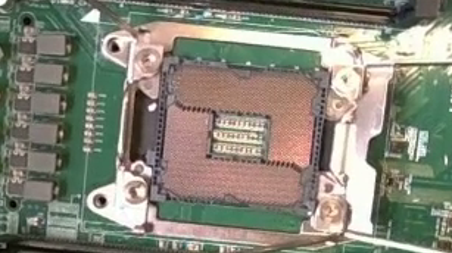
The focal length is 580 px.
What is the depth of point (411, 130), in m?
0.209
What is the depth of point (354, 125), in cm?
20.1
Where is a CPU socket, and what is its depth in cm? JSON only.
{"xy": [233, 133], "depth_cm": 20.9}
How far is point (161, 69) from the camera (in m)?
0.206
